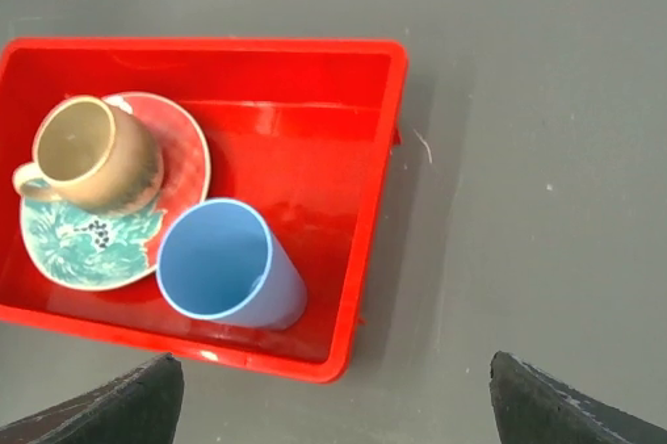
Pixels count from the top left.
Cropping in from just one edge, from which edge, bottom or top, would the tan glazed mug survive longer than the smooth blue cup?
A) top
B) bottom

B

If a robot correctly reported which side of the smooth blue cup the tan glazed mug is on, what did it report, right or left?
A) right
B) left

B

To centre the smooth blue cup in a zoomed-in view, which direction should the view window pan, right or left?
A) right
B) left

B

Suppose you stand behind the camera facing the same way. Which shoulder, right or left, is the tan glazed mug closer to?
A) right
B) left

B

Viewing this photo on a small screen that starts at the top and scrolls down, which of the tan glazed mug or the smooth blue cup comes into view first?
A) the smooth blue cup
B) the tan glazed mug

B

